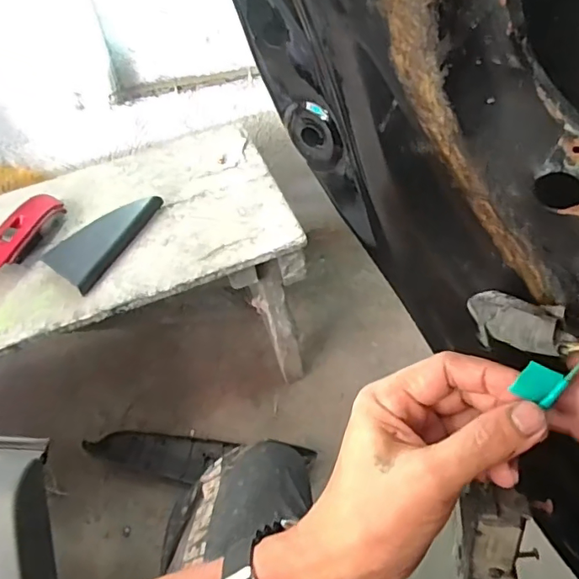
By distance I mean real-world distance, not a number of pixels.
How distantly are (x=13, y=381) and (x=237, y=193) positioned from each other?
699mm

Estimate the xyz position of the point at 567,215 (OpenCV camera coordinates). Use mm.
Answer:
(120, -32, 220)

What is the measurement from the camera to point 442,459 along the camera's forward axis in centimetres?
23.2

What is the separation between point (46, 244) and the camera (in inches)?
29.30

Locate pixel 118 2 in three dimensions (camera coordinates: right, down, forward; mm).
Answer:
(-251, -419, 747)

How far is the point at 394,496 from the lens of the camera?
0.756 feet

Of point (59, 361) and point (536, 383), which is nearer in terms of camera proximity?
point (536, 383)

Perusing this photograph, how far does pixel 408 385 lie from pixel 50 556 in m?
0.519

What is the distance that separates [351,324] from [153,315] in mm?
423

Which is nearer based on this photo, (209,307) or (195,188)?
(195,188)

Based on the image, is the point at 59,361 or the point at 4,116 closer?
the point at 4,116

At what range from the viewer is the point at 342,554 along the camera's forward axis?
23.9 centimetres

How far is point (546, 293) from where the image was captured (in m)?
0.253

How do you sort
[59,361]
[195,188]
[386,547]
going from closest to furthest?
[386,547] < [195,188] < [59,361]

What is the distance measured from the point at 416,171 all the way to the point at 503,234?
2.05 inches

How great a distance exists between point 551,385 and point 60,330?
0.612 meters

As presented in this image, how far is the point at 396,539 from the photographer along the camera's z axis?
9.16 inches

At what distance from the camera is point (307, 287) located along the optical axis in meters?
1.185

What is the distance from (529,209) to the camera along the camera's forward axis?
0.754ft

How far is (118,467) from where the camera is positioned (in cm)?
95.3

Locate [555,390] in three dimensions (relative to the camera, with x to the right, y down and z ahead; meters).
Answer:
(0.121, 0.046, 0.232)

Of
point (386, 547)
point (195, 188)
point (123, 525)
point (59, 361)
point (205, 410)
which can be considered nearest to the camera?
point (386, 547)

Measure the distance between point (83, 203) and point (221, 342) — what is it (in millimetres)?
399
